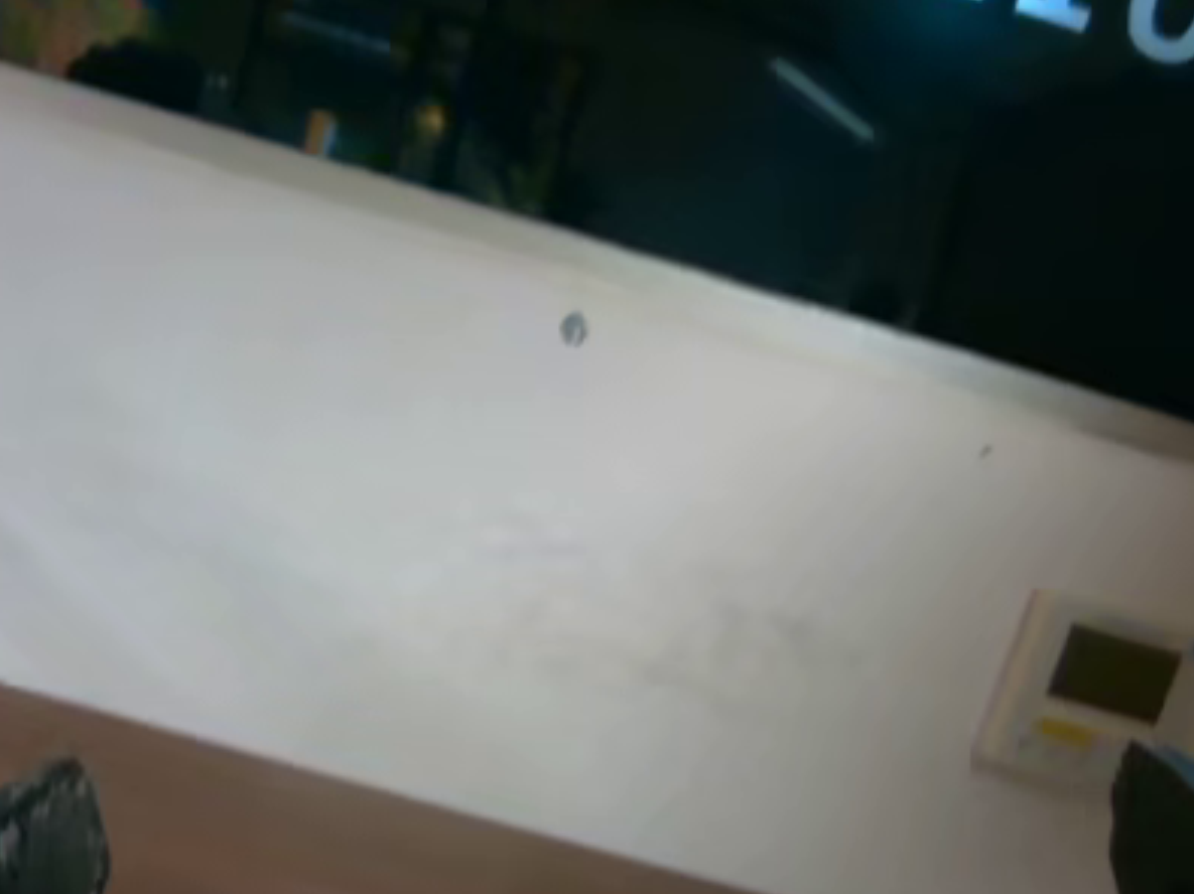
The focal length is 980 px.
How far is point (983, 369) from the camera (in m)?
0.66
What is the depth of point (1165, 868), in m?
0.09
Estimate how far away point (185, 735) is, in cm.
64.3
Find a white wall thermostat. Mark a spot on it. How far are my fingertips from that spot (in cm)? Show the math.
Where the fingertips would meet: at (572, 812), depth ≈ 9.5 cm
White wall thermostat: at (1104, 681), depth ≈ 64.0 cm
Forward = object depth - fingertip depth = 64.0 - 9.5 = 54.5 cm
Right of the fingertips ≈ 34.8 cm
Down from the fingertips ≈ 11.5 cm
Straight-line distance = √(forward² + right² + down²) = √(54.5² + 34.8² + 11.5²) = 65.7 cm
